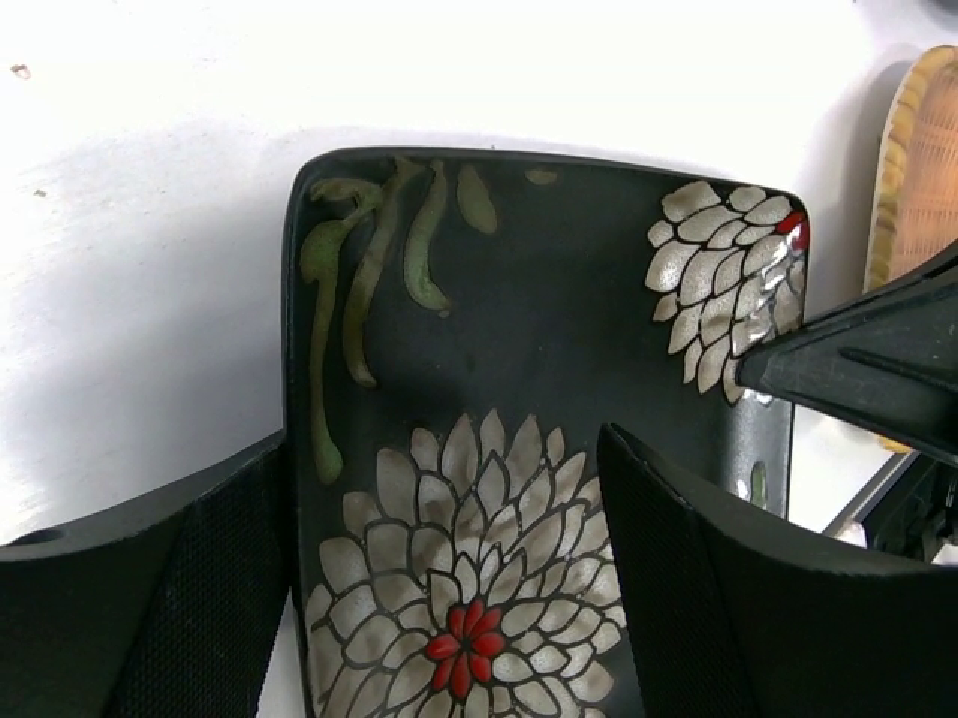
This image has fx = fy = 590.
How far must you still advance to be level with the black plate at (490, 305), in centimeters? Roughly 3.1 cm ahead of the tips.
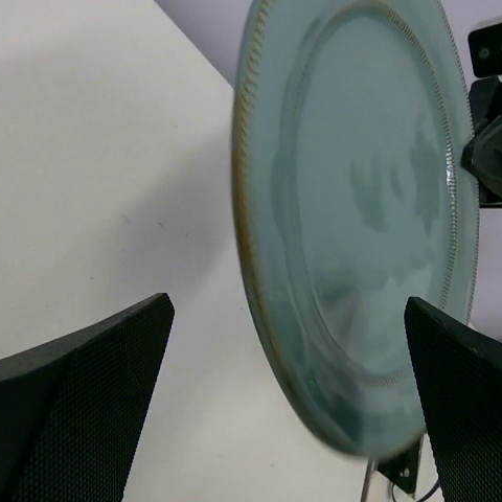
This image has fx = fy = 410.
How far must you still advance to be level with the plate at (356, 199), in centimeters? Roughly 4.7 cm ahead of the tips.
